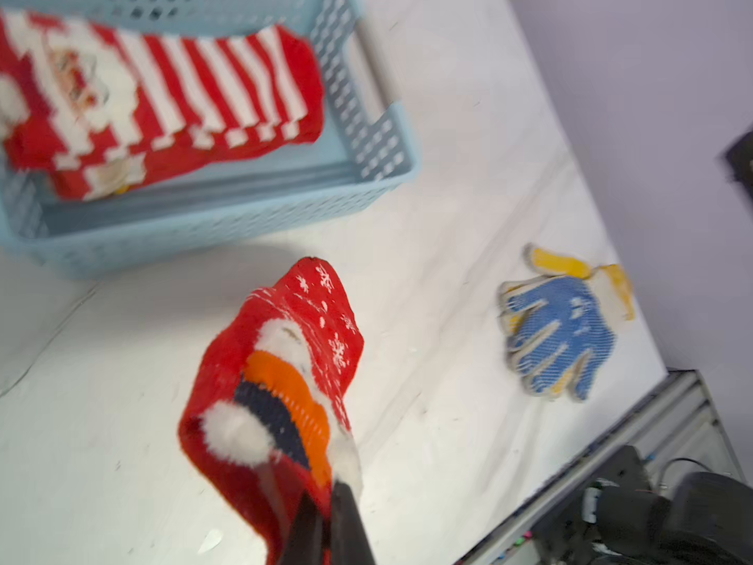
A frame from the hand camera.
- the fabric near (x=564, y=310) forward offset from the gripper tips along the gripper's axis: 0.319 m.
- claw tip to the blue basket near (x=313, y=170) distance: 0.313 m.
- the fabric near (x=564, y=310) side relative to gripper (left/right): Right.
